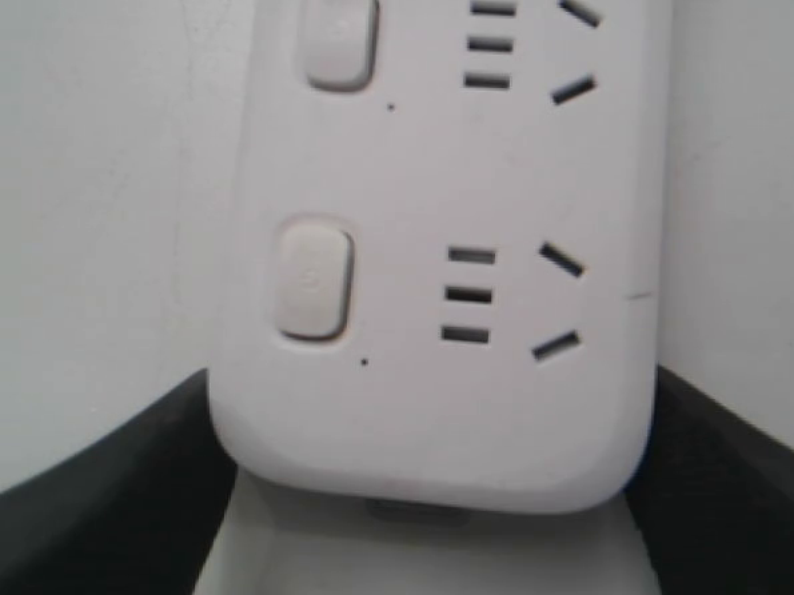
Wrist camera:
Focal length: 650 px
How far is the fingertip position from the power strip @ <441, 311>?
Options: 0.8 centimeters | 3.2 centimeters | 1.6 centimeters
3.2 centimeters
